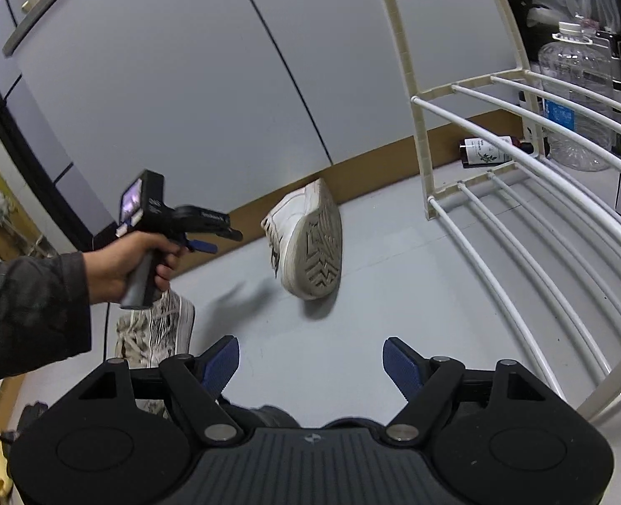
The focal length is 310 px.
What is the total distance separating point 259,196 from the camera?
0.62 m

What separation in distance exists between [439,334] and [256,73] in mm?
498

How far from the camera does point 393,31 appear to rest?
324 mm

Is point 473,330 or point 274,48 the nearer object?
point 473,330

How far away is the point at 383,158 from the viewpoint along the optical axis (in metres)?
0.59

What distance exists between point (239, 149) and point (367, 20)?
13.34 inches

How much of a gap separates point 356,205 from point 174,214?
0.37 meters

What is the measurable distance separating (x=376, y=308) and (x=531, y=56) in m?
0.62

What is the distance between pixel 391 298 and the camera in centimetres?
41.7

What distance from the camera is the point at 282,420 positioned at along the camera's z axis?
0.30 m

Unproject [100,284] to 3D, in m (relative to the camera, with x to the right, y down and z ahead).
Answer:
(-0.259, 0.036, 0.316)

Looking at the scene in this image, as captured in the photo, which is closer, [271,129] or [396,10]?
[396,10]

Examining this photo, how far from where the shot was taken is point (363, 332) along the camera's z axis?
0.40 meters

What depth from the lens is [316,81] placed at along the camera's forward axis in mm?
489

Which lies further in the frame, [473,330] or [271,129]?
[271,129]

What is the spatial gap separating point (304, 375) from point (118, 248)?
0.29 m

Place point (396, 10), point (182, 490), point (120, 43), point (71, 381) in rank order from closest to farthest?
point (182, 490) → point (396, 10) → point (120, 43) → point (71, 381)

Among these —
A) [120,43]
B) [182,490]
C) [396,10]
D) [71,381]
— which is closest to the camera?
[182,490]

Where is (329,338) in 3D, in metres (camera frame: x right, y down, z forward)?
(0.026, 0.117, 0.409)

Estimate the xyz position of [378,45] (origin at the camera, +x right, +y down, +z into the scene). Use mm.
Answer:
(117, -367, 449)

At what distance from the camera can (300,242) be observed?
420 millimetres

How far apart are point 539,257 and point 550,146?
1.019ft

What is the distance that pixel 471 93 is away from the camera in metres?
0.34
